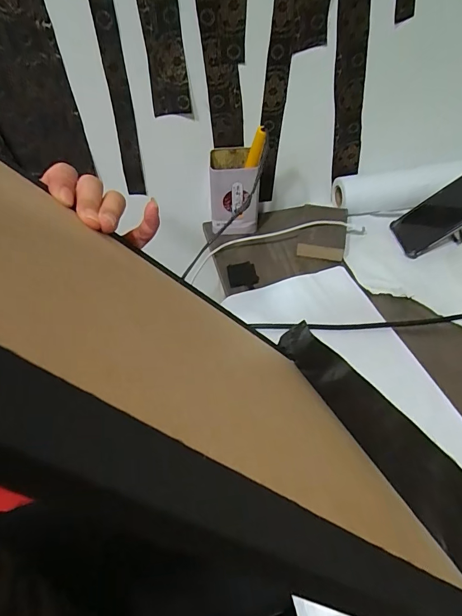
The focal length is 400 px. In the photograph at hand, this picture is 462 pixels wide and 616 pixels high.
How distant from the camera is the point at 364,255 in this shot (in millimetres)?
608

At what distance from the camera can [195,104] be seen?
528 mm

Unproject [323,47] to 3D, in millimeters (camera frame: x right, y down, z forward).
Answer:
(117, -332, 505)

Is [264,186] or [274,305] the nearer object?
[274,305]

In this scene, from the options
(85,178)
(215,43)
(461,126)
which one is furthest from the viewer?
(461,126)

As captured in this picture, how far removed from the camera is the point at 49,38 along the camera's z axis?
1.476 feet

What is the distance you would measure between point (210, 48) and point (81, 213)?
1.176 feet

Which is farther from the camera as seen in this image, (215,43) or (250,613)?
(215,43)

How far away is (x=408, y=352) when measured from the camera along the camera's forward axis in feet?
1.528

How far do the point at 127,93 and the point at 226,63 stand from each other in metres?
0.130

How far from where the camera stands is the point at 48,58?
0.448 metres

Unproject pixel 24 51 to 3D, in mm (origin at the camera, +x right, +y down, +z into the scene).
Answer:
(-230, -286, 441)

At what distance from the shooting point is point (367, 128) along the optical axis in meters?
0.609

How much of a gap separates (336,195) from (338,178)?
4.0 cm

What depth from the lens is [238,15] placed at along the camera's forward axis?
0.454 metres

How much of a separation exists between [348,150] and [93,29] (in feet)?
1.289

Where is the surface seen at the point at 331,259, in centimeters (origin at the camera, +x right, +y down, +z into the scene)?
(14.8, -7.1, 58.3)

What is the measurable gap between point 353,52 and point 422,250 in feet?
0.934

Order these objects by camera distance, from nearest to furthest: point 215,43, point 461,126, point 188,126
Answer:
point 215,43 → point 188,126 → point 461,126

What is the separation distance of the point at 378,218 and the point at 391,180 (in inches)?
2.92

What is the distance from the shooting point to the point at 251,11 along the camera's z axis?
1.517 ft

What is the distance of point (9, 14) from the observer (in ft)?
1.362

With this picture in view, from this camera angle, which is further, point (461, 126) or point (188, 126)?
point (461, 126)
